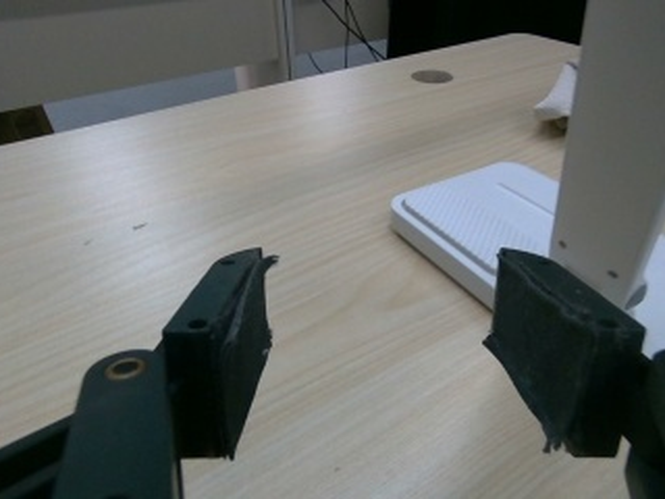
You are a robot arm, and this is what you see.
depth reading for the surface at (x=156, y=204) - 32.5 centimeters.
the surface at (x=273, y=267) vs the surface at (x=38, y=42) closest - The surface at (x=273, y=267).
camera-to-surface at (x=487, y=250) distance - 23.9 centimeters.
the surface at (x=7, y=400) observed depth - 20.2 centimeters.
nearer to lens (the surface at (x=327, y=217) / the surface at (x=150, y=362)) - The surface at (x=150, y=362).
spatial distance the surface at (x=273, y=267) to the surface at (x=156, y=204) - 11.5 centimeters.
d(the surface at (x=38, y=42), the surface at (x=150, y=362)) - 160.4 centimeters.
